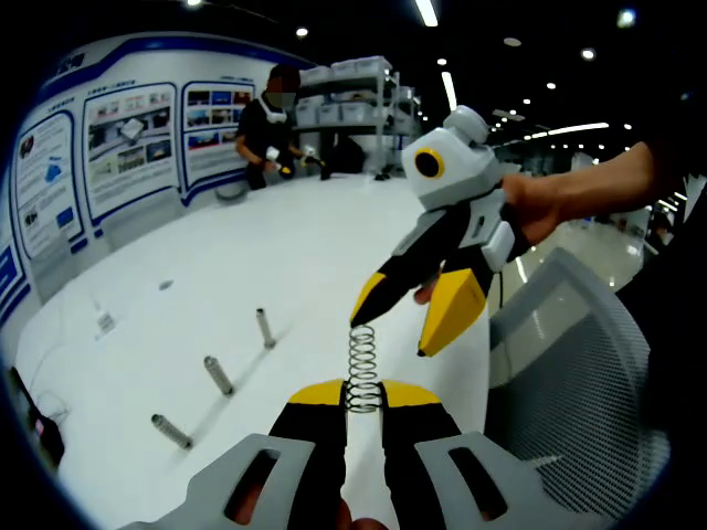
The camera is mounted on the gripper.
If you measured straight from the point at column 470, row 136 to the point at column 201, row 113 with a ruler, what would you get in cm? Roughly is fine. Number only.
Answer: 248
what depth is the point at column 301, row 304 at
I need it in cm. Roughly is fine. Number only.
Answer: 35
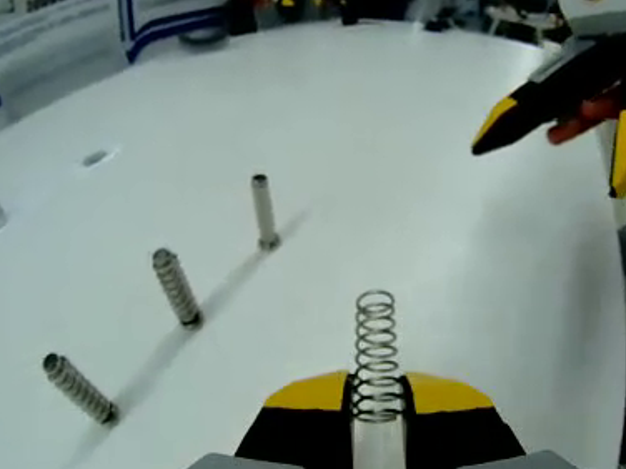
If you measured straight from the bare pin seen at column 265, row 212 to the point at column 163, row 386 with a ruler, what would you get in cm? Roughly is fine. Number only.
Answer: 13
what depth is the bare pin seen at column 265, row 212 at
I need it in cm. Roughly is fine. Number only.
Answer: 24
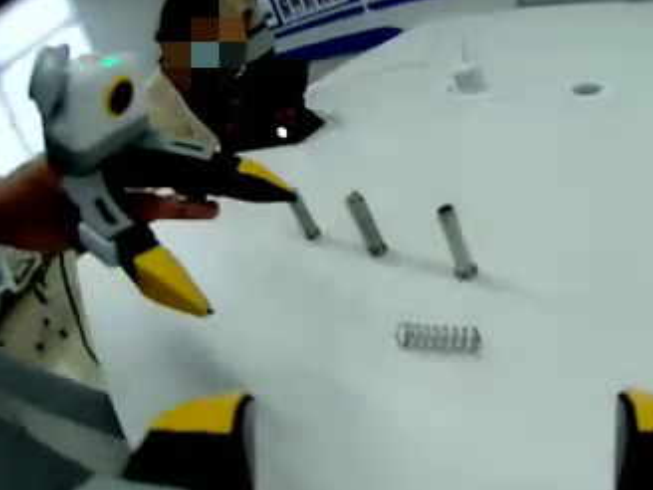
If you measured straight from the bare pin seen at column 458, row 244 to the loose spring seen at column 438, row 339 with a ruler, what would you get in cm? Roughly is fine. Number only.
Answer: 6
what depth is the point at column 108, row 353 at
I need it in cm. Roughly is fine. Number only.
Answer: 41
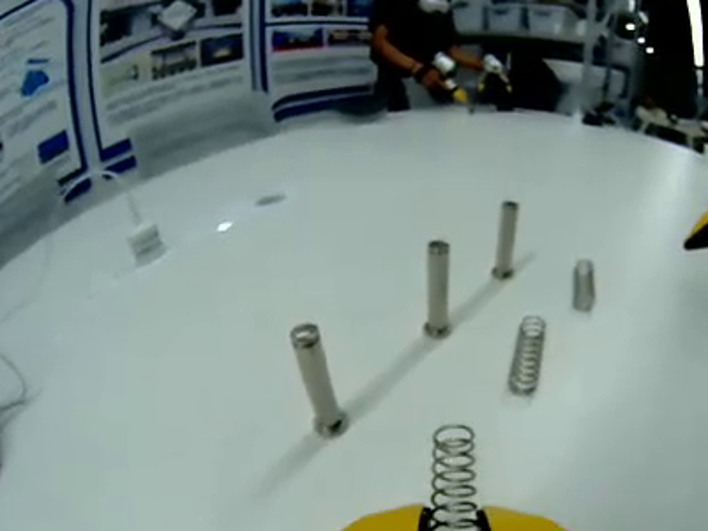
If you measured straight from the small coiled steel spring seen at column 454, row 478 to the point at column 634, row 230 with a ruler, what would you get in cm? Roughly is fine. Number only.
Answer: 35
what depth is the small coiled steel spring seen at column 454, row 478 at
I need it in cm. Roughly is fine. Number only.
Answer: 13
